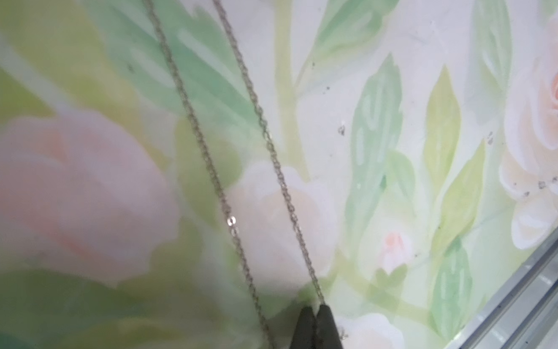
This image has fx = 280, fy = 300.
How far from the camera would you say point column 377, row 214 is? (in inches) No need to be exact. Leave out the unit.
4
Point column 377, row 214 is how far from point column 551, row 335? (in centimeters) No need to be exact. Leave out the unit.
19
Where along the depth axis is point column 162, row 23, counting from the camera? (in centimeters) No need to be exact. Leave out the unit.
7
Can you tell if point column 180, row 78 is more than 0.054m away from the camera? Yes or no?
Yes
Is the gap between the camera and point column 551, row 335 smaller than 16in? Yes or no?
Yes
